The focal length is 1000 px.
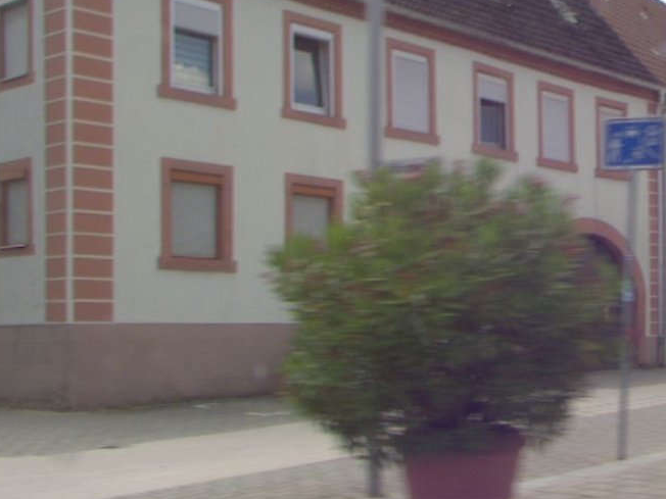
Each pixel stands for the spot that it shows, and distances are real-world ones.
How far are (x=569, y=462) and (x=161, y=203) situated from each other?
376 inches

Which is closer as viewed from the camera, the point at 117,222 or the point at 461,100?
the point at 117,222

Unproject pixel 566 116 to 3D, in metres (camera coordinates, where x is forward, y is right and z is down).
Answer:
(22.93, 5.40, -3.00)

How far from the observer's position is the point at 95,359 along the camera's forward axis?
16388mm

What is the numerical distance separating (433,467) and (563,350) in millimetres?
947

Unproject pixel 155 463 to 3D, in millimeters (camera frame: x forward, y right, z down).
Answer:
(10557, -1692, 2060)

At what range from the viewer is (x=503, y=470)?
5.45 metres

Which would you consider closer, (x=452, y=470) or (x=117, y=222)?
(x=452, y=470)

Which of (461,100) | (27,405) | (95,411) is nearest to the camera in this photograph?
(95,411)

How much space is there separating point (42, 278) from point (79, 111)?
8.36ft

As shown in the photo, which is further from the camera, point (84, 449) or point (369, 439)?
point (84, 449)

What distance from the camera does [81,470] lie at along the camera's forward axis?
402 inches

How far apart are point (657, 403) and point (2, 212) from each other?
1103 centimetres

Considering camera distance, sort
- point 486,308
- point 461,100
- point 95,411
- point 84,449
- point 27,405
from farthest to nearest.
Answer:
point 461,100, point 27,405, point 95,411, point 84,449, point 486,308

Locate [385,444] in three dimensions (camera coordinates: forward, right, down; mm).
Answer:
(6196, 329, 1152)

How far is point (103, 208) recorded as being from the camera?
1656 cm

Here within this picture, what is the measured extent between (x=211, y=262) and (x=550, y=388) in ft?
41.5

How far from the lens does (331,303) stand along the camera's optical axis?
5699 mm

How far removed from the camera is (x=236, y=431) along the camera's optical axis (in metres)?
13.3

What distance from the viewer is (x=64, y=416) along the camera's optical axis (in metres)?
15.3

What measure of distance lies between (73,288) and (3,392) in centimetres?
256

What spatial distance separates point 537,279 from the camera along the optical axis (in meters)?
5.33

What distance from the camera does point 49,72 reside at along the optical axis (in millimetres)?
16923
